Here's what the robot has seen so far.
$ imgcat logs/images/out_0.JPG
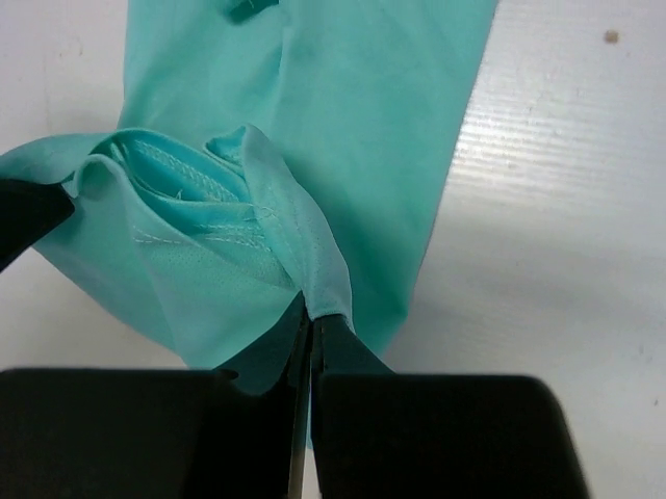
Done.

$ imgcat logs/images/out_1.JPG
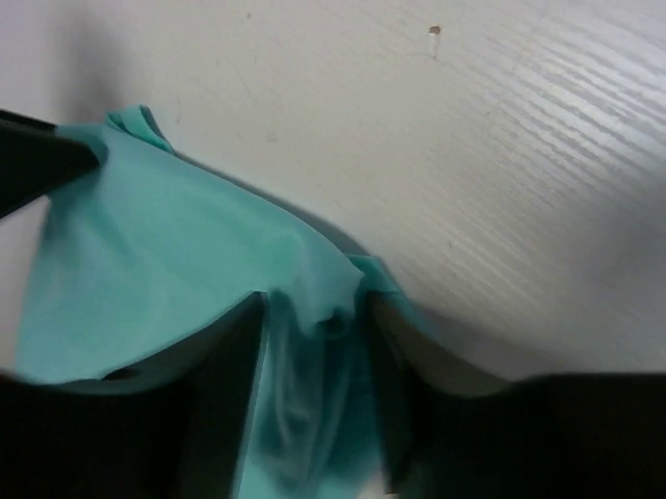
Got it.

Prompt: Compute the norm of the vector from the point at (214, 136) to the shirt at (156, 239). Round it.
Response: About 6 cm apart.

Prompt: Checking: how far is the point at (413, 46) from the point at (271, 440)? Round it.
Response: Approximately 15 cm.

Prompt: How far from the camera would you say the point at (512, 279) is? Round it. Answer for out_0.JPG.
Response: The point at (512, 279) sits about 21 cm away.

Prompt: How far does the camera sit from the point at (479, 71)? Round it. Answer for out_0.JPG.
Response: Estimated at 20 cm.

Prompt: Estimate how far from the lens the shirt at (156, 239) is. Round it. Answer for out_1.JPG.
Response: Around 20 cm.

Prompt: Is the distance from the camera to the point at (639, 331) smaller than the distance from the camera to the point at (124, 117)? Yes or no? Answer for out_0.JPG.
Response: Yes.

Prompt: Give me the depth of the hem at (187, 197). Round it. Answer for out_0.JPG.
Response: Around 19 cm.

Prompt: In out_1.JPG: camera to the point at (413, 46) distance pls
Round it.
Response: It's about 13 cm away.

